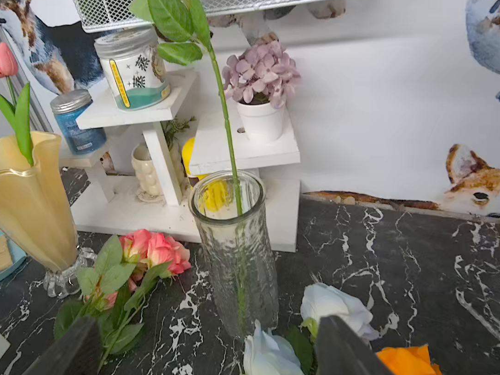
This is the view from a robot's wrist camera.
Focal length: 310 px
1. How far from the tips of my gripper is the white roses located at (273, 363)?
Close to 0.254 meters.
